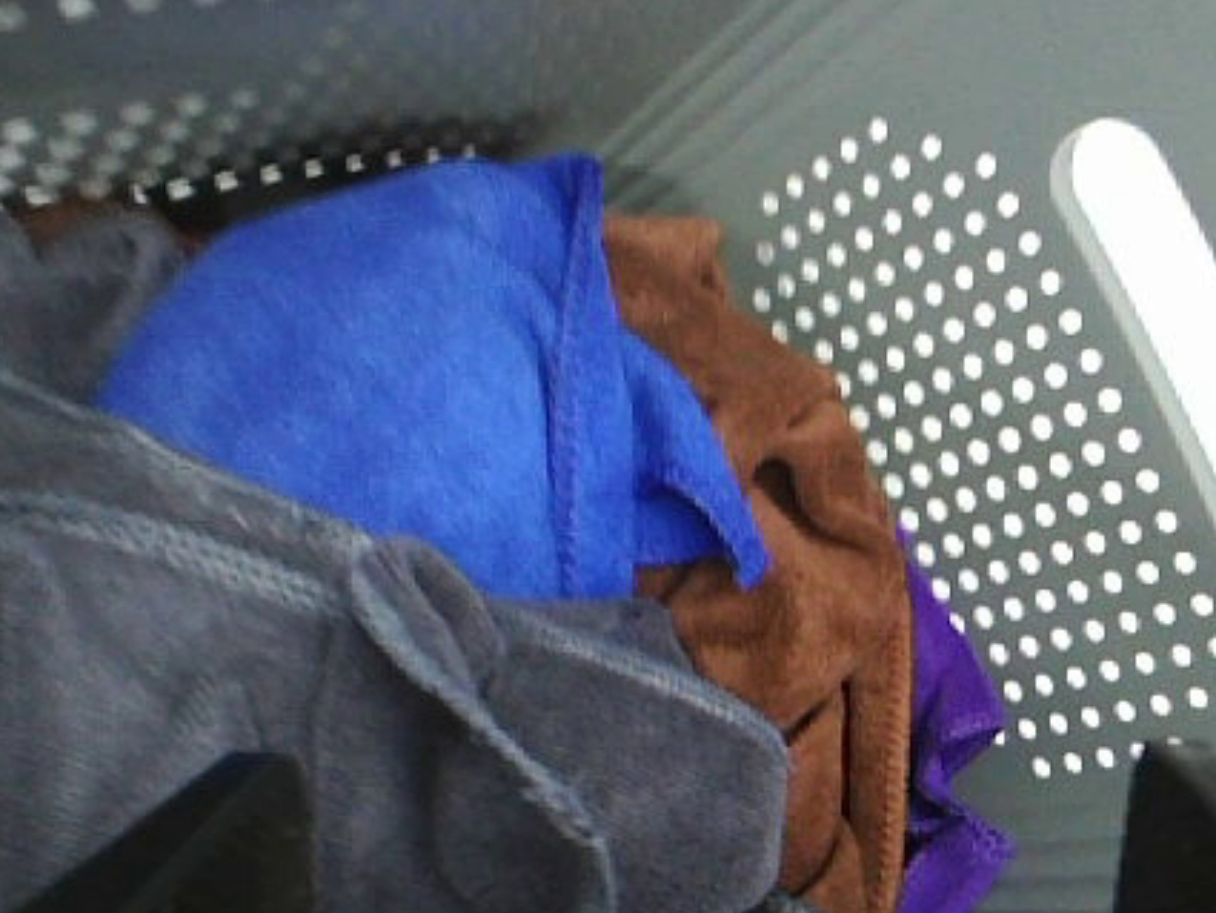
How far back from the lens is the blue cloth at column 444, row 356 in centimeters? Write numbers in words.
twenty-eight centimetres
